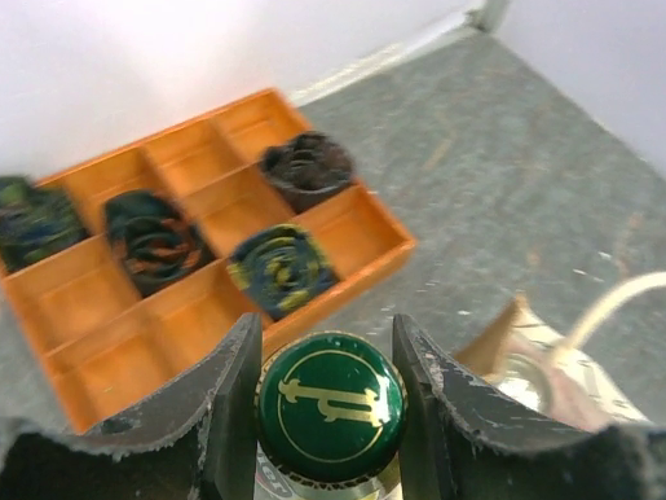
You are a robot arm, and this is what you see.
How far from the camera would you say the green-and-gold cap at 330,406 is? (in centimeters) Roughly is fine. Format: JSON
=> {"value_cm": 10}
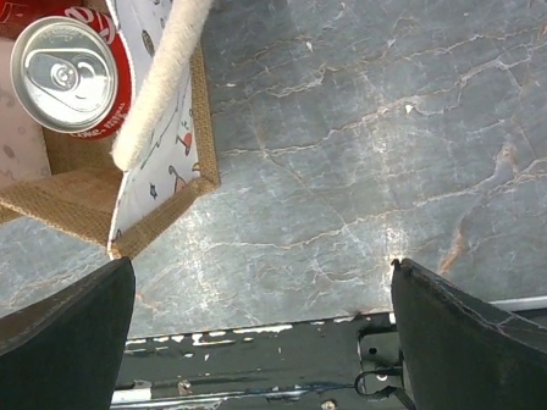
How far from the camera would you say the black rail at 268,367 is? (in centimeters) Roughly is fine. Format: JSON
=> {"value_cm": 39}
